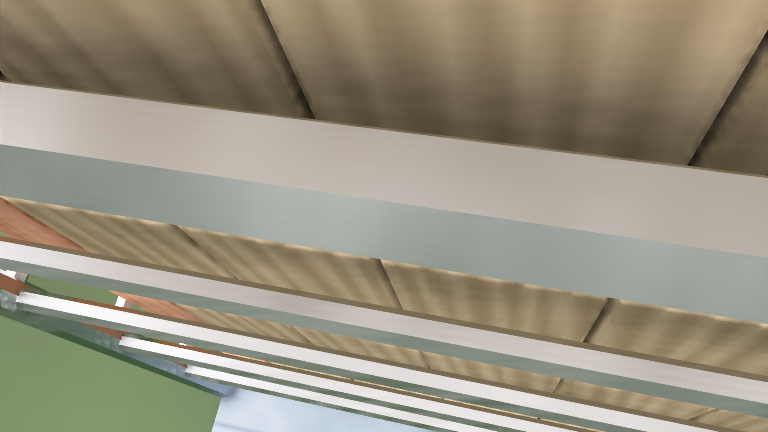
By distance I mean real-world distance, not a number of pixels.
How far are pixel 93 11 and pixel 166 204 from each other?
73mm

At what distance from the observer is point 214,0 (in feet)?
0.68

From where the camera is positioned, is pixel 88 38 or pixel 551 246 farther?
pixel 88 38

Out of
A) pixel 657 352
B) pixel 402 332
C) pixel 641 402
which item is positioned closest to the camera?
pixel 402 332

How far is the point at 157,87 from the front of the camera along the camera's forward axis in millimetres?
268

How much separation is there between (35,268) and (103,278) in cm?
5.2

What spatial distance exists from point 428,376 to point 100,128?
1.363 feet

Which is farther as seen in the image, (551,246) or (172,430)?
(172,430)

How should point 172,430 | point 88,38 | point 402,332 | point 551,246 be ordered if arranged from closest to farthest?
1. point 551,246
2. point 88,38
3. point 402,332
4. point 172,430

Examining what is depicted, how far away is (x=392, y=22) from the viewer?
197 millimetres

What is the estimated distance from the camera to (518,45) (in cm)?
19.4

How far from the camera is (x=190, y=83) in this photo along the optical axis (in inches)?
10.19

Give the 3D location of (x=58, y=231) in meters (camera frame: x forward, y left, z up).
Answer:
(0.541, 0.260, -0.012)

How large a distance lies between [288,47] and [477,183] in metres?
0.08

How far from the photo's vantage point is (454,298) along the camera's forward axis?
1.525 feet

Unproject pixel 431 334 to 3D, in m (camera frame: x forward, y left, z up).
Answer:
(0.383, -0.027, -0.067)

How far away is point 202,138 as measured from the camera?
20.5 centimetres

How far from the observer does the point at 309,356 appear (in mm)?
593

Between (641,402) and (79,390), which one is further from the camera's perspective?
(79,390)

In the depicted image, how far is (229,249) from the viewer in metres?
0.48

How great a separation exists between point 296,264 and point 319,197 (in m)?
0.29

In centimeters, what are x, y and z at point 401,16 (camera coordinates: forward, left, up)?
(19.3, -0.5, 5.7)
